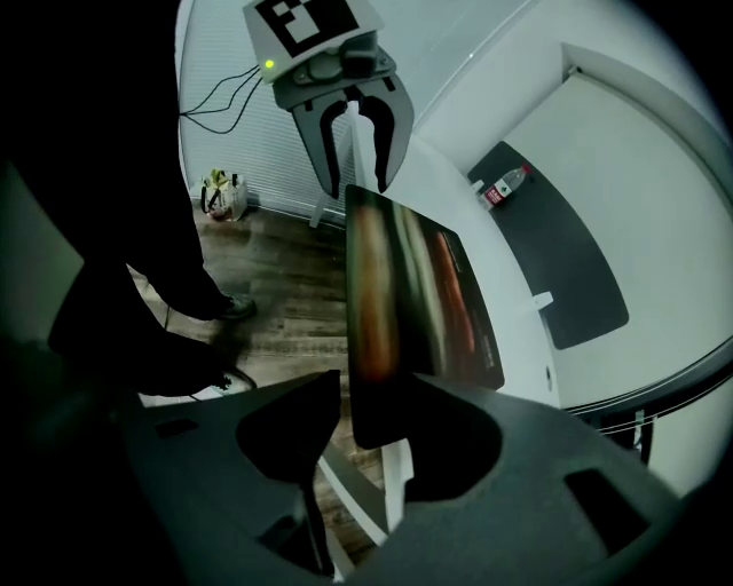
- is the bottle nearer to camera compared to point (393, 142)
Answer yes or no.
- No.
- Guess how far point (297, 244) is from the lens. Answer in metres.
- About 1.047 m.
